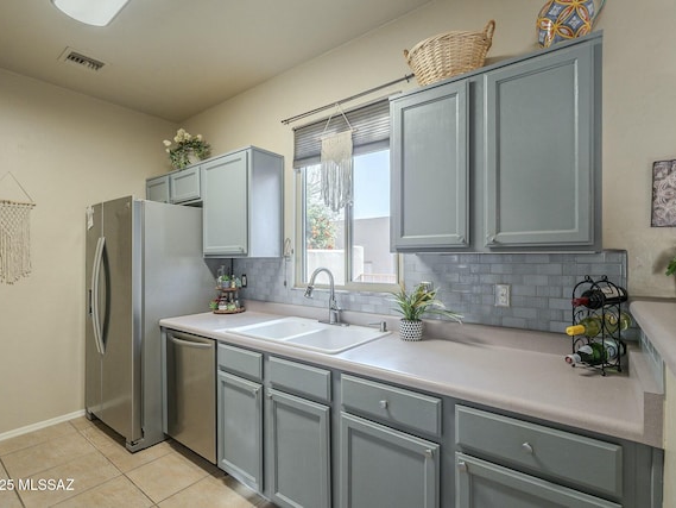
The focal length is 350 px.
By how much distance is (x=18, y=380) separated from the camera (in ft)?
9.20

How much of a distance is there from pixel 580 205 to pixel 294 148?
6.67ft

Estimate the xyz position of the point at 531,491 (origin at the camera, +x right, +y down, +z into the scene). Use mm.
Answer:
(585, 715, 1027)

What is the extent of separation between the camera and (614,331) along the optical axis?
1.30 meters

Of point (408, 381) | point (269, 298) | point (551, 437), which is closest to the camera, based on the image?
point (551, 437)

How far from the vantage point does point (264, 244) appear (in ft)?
8.76

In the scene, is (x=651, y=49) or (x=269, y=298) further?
(x=269, y=298)

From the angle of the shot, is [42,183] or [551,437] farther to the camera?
[42,183]

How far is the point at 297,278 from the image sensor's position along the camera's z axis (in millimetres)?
2740

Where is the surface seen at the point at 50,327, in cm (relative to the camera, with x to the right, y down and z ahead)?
(-236, 61, 296)

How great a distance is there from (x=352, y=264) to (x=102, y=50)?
229 centimetres

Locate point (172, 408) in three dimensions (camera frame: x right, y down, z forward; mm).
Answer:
(-1150, 1082, 2485)

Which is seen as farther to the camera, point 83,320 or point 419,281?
point 83,320

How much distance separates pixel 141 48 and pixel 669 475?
11.0ft

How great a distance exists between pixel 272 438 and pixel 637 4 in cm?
259

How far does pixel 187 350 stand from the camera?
2.36m

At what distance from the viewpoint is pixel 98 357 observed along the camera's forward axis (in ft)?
9.37

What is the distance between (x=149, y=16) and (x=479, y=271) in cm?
244

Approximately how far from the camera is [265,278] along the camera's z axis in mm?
2947

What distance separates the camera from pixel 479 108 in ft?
4.97

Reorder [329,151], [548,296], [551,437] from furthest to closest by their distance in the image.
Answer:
[329,151]
[548,296]
[551,437]

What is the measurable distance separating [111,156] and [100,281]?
1.27 meters

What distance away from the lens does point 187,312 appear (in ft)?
9.09
